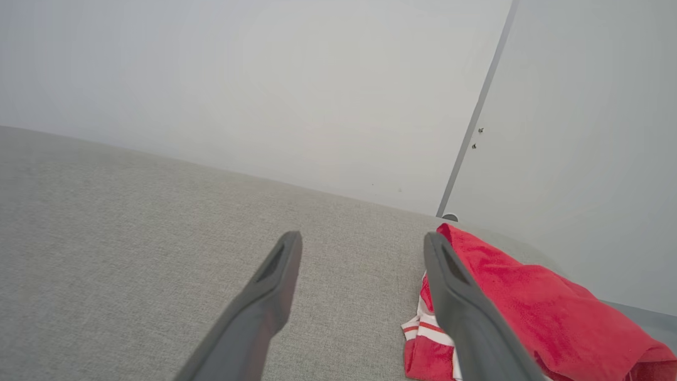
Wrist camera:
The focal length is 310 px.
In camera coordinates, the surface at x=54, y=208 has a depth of thirty-five centimetres.
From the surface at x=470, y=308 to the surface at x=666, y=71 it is eighty-seven centimetres.
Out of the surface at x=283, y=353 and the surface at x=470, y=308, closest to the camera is the surface at x=470, y=308.
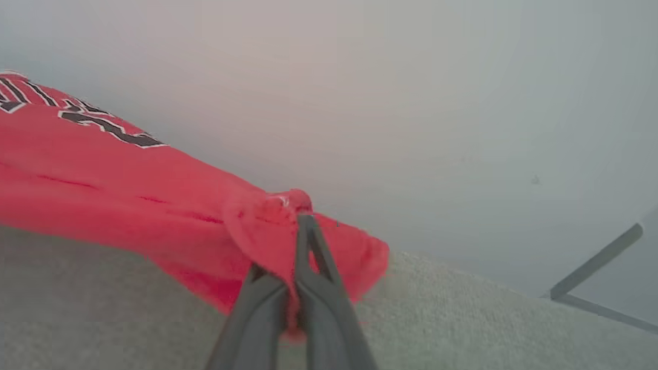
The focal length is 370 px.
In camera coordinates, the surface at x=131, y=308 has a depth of seventeen centimetres.
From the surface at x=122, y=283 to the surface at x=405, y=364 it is fourteen centimetres.
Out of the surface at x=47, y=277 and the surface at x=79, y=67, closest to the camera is the surface at x=47, y=277.
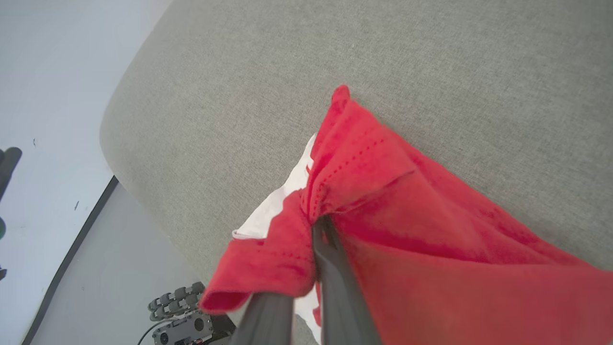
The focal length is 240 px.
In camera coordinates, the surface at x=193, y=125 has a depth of thirty centimetres.
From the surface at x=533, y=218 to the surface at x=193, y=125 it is thirty-four centimetres.
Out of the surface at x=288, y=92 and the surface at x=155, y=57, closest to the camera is the surface at x=288, y=92.
